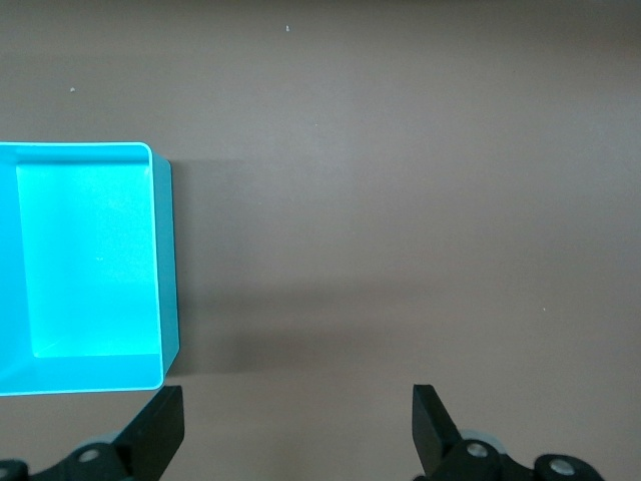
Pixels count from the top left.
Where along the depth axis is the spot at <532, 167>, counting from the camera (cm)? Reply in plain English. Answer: The camera depth at the spot at <532, 167> is 61.2 centimetres.
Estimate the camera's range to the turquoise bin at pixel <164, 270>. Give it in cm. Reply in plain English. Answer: The photo places the turquoise bin at pixel <164, 270> at a depth of 53.6 centimetres.
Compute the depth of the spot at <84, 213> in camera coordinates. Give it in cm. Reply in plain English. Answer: From the viewpoint of this photo, the spot at <84, 213> is 57.7 centimetres away.
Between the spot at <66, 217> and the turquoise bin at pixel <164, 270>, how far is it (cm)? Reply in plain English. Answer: The spot at <66, 217> lies at a distance from the turquoise bin at pixel <164, 270> of about 18.5 centimetres.
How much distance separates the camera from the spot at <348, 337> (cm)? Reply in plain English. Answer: Looking through the camera, the spot at <348, 337> is about 62.5 centimetres away.
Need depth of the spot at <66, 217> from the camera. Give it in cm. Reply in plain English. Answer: The spot at <66, 217> appears at a camera distance of 57.6 centimetres.
